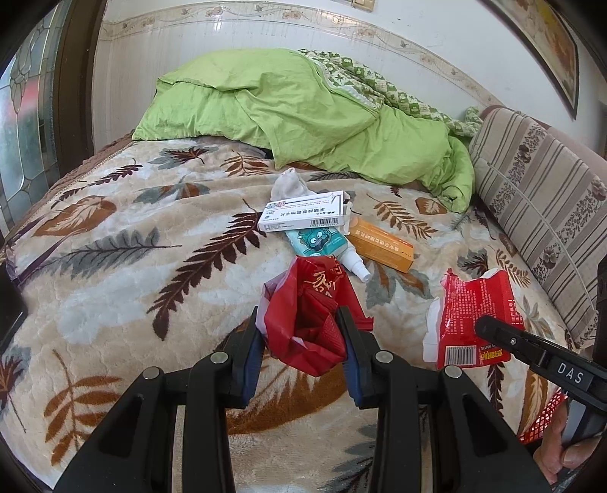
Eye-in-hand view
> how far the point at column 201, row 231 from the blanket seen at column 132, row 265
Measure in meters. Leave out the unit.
0.10
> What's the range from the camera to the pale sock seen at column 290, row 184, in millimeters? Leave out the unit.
343
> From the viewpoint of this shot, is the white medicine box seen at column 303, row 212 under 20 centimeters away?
No.
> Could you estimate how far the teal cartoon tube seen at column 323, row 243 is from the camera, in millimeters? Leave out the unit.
277
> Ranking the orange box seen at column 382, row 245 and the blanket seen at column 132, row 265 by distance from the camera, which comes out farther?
orange box
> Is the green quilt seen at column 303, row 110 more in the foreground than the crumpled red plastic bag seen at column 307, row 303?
No.
